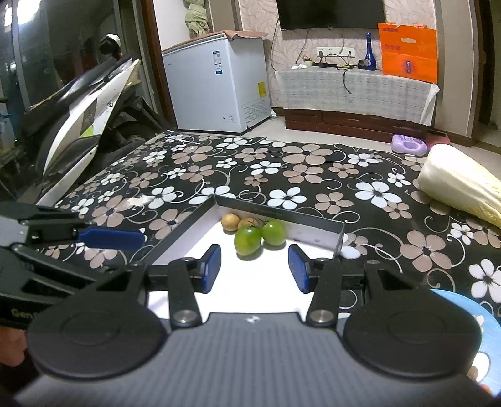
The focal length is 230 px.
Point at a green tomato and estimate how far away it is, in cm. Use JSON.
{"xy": [274, 232], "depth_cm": 25.3}
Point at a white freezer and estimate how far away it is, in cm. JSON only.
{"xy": [216, 77], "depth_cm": 168.2}
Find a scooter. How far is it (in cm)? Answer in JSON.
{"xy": [75, 133], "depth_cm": 81.6}
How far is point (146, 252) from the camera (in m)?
0.29
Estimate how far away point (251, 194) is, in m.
0.37
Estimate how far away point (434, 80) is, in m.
1.03
